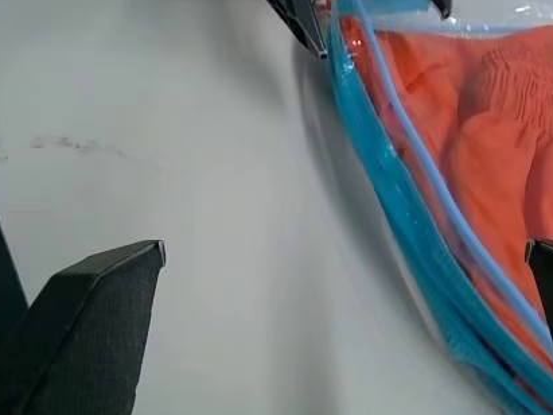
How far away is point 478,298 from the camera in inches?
6.98

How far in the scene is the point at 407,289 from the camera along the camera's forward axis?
197mm

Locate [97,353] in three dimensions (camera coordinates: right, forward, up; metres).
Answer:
(-0.024, 0.072, -0.020)

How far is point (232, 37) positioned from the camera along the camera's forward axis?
288mm

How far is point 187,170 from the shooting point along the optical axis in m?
0.221

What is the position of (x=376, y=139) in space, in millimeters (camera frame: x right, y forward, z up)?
(42, 220, 28)

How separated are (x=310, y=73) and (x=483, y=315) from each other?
0.155m

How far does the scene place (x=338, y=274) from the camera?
0.198 m

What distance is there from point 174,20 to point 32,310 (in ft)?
0.821

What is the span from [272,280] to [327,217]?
39 millimetres

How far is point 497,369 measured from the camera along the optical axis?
17.4 centimetres

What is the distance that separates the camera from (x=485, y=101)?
247 mm

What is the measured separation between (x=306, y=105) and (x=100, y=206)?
0.109 meters

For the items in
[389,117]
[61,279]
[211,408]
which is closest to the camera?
[61,279]

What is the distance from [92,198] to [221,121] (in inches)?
2.69

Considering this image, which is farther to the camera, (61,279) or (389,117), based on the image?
(389,117)

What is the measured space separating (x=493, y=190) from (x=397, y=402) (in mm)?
96

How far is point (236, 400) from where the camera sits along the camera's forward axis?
161mm

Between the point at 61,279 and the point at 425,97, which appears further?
the point at 425,97

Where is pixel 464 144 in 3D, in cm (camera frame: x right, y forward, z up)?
(8.1, 22.5, 2.7)

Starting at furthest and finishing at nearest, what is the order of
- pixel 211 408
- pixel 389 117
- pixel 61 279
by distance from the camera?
1. pixel 389 117
2. pixel 211 408
3. pixel 61 279

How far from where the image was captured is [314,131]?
0.247 metres

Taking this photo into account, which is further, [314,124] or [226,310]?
[314,124]
